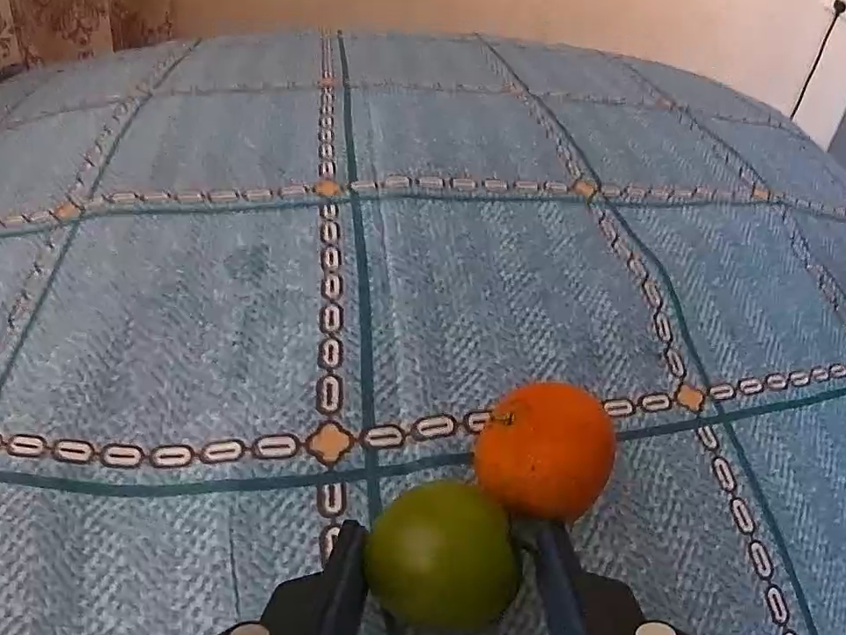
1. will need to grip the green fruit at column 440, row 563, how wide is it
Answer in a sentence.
I'd say 3.2 cm.
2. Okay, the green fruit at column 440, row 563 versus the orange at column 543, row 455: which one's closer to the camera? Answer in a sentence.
The green fruit is the nearer one.
